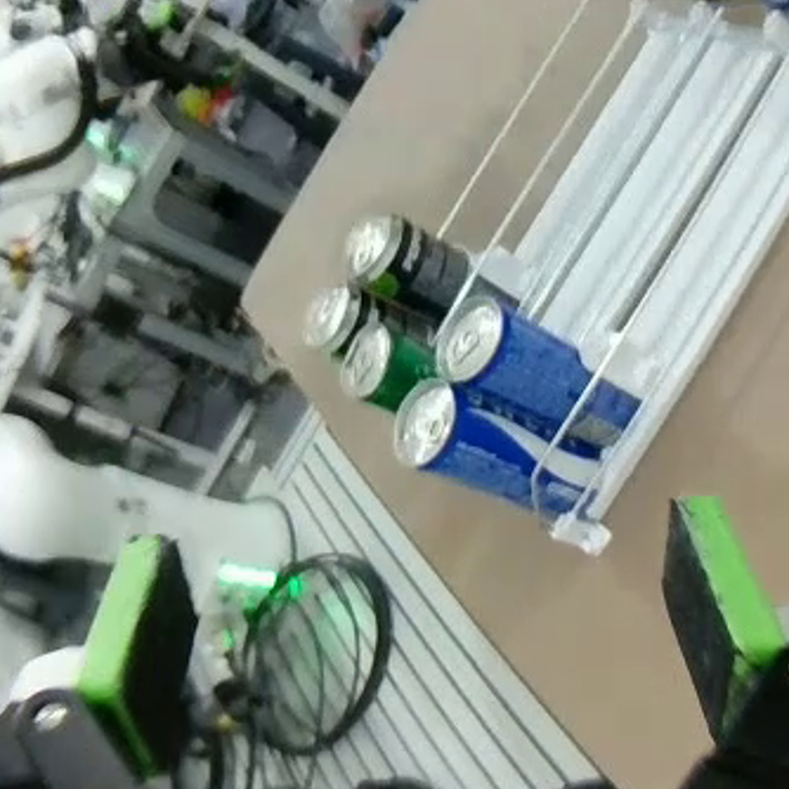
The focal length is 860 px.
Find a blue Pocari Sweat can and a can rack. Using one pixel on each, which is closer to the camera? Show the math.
Blue Pocari Sweat can: pixel (454, 440), depth ≈ 46.3 cm
Can rack: pixel (643, 246), depth ≈ 59.6 cm
Comparison: 46.3 < 59.6
Answer: blue Pocari Sweat can
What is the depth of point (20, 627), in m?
3.020
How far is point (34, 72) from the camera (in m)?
0.851
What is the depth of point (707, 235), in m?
0.557
